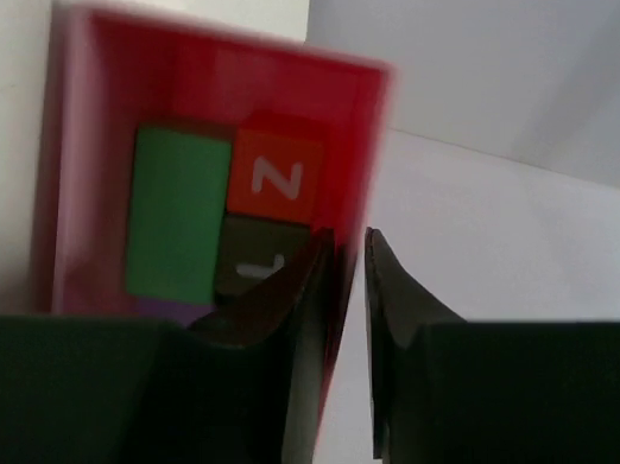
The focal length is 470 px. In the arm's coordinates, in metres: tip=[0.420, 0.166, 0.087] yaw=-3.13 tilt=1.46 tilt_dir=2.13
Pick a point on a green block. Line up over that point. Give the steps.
Green block: pixel (181, 173)
Going straight down, the gripper lands at: (254, 219)
Gap right in the picture ~ 0.012 m (measured parallel to the ground, though from here the point appears left of the landing spot)
Gap up in the picture ~ 0.003 m
Picture right, in the arm's axes = (cos(yaw), sin(yaw)) = (cos(-3.13), sin(-3.13)) = (-1.000, -0.012)
Picture up, in the arm's axes = (-sin(yaw), cos(yaw)) = (0.012, -1.000)
Move = gap right * picture right + gap up * picture up = 0.012 * (-1.000, -0.012) + 0.003 * (0.012, -1.000) = (-0.012, -0.003) m
Goal = tip + move = (0.420, 0.166) + (-0.012, -0.003) = (0.408, 0.163) m
Length of the move = sqrt((-0.012)**2 + (-0.003)**2) = 0.012 m
Lined up before moving (within 0.02 m)? 0.012 < 0.02, so yes
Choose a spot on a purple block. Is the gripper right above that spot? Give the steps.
Purple block: pixel (146, 304)
Going straight down, the gripper lands at: (254, 219)
Gap right in the picture ~ -0.034 m
Gap up in the picture ~ 0.007 m (measured parallel to the ground, though from here the point appears below the landing spot)
Picture right, in the arm's axes = (cos(yaw), sin(yaw)) = (cos(-3.13), sin(-3.13)) = (-1.000, -0.012)
Picture up, in the arm's axes = (-sin(yaw), cos(yaw)) = (0.012, -1.000)
Move = gap right * picture right + gap up * picture up = -0.034 * (-1.000, -0.012) + 0.007 * (0.012, -1.000) = (0.034, -0.007) m
Goal = tip + move = (0.420, 0.166) + (0.034, -0.007) = (0.454, 0.159) m
Length of the move = sqrt(0.034**2 + (-0.007)**2) = 0.035 m
Lined up (within 0.02 m)? 0.035 >= 0.02, so no
